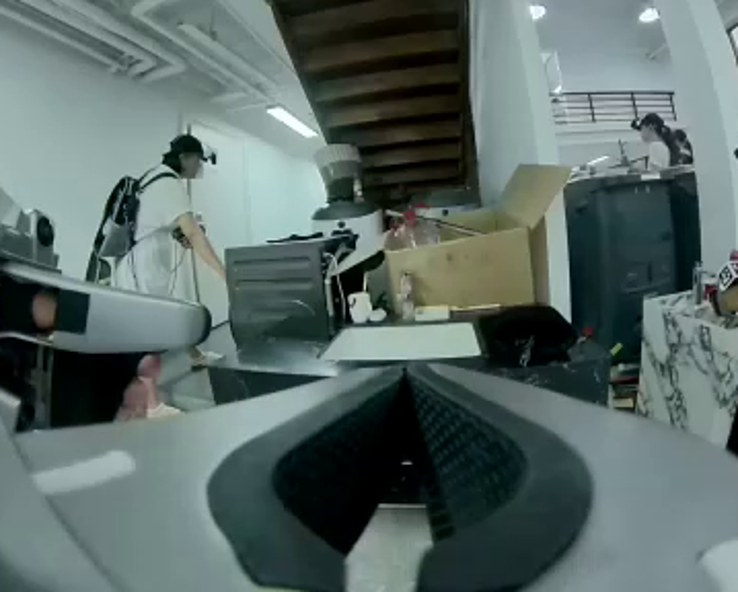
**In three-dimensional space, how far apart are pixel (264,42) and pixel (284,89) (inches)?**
Close to 34.9 in.

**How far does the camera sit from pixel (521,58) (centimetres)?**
Somewhere near 102.8 cm.

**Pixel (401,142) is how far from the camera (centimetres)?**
That's 246.9 cm.

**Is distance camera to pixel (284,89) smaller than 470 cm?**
yes

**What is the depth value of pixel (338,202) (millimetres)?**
2186 mm, roughly.

